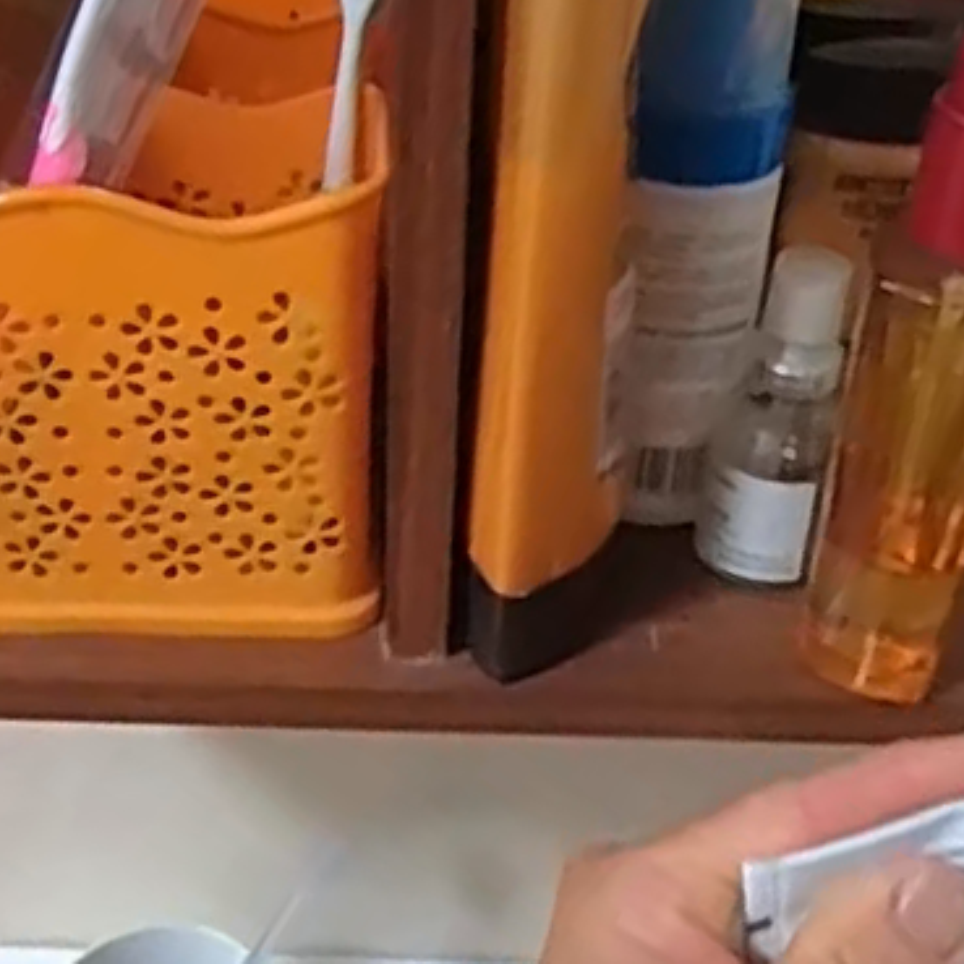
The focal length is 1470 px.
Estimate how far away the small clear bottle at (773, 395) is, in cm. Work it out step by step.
Opposite edges: (812, 244), (739, 582)
True span ≈ 8.6 cm
Span in the image = sqrt((812 - 739)^2 + (582 - 244)^2) = 346 px
Depth = focal length * true span / span in the image = 1470 * 8.6 / 346 = 36.5 cm
